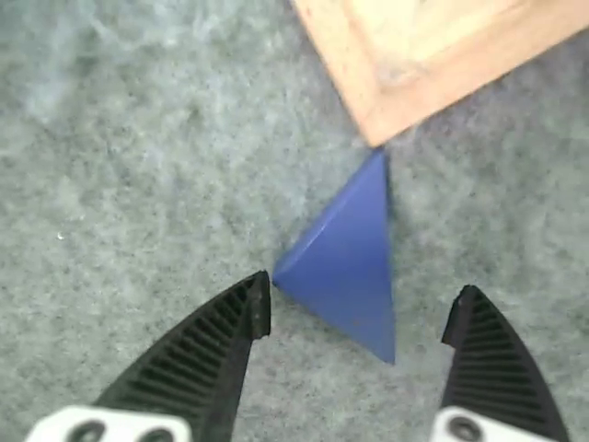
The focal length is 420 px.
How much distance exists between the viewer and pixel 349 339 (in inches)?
5.38

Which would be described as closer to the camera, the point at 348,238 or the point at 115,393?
the point at 115,393

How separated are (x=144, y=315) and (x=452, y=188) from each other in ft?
0.331

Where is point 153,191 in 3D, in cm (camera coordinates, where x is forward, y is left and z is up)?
(12.0, 3.9, 0.7)

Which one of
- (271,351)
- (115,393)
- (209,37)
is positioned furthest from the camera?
(271,351)

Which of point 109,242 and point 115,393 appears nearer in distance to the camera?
point 115,393

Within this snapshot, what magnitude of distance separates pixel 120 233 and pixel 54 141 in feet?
0.100

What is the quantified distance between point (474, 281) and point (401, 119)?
0.194ft

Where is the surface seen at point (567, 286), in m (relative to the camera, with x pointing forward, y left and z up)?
(0.132, -0.087, -0.022)

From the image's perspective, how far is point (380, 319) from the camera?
0.394 feet

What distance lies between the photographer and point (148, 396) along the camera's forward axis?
0.081m

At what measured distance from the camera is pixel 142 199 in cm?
12.0

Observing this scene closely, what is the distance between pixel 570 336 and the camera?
5.42 inches

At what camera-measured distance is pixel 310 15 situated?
0.098m

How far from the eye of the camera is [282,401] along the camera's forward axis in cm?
14.4

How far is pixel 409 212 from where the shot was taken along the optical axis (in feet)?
0.403

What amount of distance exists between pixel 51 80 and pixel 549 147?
5.37 inches

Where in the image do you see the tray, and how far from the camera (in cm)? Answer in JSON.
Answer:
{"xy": [460, 69], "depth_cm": 10.3}
